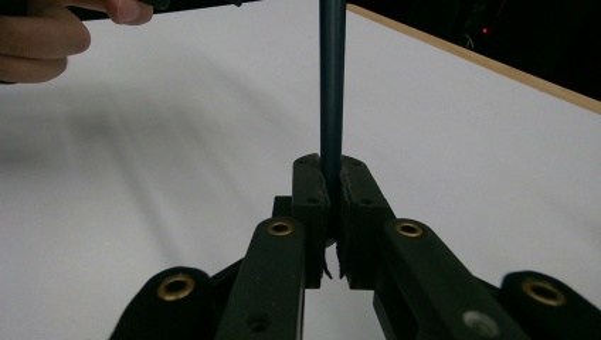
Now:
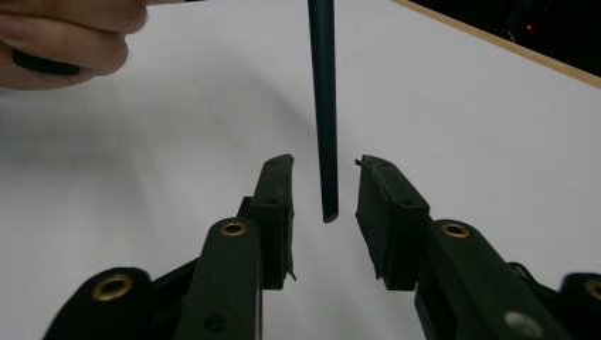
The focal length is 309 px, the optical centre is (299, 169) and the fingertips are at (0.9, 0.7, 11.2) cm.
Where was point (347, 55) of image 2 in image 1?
[302, 62]
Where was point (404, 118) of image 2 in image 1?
[354, 119]
